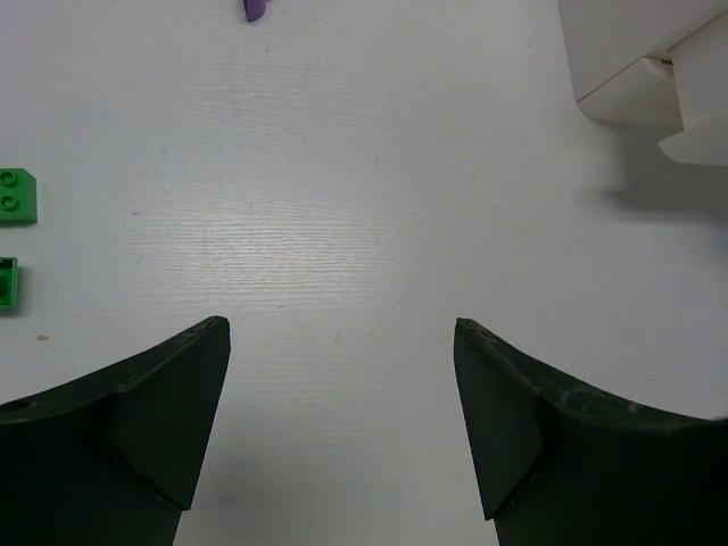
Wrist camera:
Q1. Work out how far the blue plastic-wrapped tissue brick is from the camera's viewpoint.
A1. I don't see a blue plastic-wrapped tissue brick.

